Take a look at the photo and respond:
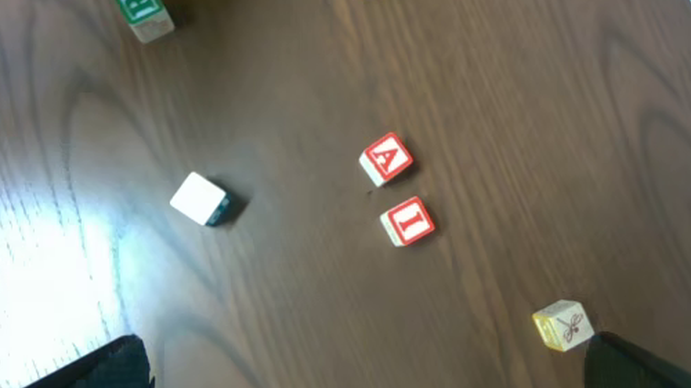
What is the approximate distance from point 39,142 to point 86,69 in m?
0.070

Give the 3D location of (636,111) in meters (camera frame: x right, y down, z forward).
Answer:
(0.279, -0.080, 0.421)

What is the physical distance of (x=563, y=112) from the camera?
16.23 inches

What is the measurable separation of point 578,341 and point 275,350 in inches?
9.57

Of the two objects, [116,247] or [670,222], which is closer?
[116,247]

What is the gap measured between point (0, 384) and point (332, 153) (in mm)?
306

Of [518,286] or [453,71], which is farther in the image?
[453,71]

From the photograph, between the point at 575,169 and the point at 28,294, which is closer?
the point at 28,294

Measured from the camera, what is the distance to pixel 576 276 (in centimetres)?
38.9

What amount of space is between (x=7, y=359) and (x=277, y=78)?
0.301 meters

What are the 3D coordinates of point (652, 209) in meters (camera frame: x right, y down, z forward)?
(0.288, 0.014, 0.407)

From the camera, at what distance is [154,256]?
35.8 cm

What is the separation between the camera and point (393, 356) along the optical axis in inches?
14.31

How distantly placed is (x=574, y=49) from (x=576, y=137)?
8.7cm

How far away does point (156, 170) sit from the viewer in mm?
368

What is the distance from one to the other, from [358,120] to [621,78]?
0.261m

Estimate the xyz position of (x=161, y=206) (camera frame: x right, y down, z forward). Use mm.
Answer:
(-148, 10, 364)

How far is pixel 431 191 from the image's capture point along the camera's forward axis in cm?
38.8

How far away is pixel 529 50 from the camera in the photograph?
41.8cm

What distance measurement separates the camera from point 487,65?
0.411 meters

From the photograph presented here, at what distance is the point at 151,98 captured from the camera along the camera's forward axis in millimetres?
376
